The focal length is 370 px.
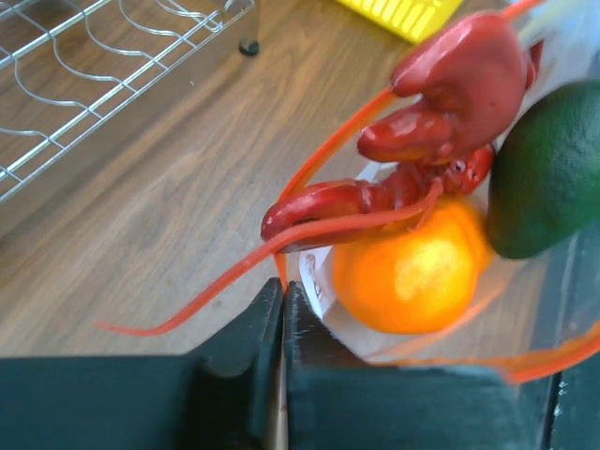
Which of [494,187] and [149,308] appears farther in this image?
[149,308]

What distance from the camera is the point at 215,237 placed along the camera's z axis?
0.33 meters

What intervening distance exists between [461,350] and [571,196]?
0.23m

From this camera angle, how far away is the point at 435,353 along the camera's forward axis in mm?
334

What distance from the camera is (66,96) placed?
1.141 feet

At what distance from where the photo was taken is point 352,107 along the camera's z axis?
42.3 centimetres

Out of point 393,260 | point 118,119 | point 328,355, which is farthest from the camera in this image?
point 118,119

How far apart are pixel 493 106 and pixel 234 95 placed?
32.2cm

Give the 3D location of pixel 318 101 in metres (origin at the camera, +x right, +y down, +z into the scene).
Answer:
(0.014, -0.144, 0.415)

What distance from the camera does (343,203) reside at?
13.1cm

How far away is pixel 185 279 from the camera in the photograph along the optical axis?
311mm

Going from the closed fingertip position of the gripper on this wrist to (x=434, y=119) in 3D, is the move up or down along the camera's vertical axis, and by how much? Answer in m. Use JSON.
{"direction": "up", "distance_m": 0.061}

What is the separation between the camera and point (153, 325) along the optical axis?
0.29m

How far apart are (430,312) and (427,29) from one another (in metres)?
0.41

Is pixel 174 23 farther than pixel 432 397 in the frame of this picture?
Yes

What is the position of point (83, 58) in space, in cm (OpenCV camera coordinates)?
(-22.6, -17.2, 36.7)

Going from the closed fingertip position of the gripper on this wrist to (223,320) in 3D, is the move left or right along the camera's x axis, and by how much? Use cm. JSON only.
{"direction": "left", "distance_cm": 6.1}

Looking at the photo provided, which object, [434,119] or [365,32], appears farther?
[365,32]

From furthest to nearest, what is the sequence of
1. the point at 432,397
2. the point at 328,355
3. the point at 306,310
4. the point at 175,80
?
the point at 175,80, the point at 306,310, the point at 328,355, the point at 432,397

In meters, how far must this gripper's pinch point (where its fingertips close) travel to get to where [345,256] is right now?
0.05

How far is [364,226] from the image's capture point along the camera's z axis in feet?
0.44

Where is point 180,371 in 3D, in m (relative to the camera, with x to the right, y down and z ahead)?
(-0.011, 0.013, 0.033)

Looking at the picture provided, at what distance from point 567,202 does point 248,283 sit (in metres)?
0.24

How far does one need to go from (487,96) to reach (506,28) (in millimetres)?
20

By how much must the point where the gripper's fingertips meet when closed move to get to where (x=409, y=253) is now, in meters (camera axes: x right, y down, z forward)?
(0.056, -0.012, 0.023)

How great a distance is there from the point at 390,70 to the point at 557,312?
339 millimetres

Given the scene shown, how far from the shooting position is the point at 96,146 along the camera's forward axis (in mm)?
284
